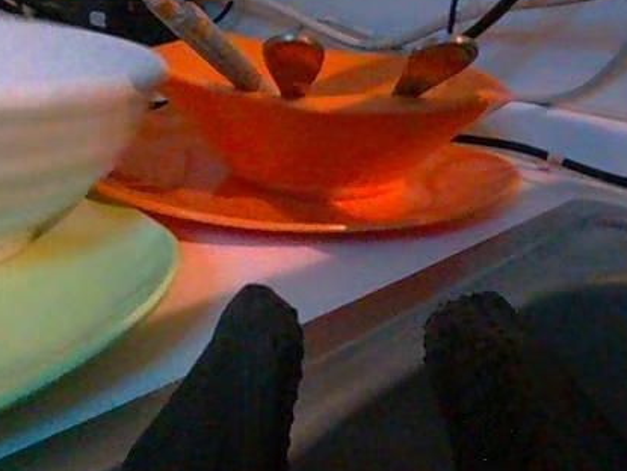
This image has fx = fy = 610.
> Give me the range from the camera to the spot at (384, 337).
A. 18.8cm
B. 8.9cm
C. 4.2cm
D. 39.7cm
A. 18.8cm
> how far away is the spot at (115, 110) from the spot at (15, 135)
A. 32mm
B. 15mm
A. 32mm
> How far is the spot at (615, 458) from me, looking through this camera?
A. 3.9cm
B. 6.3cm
B. 6.3cm
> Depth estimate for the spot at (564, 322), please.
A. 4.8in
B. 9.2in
B. 9.2in
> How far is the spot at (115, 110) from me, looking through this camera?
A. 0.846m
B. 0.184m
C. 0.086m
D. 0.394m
B. 0.184m
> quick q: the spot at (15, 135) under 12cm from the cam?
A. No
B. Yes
A. No
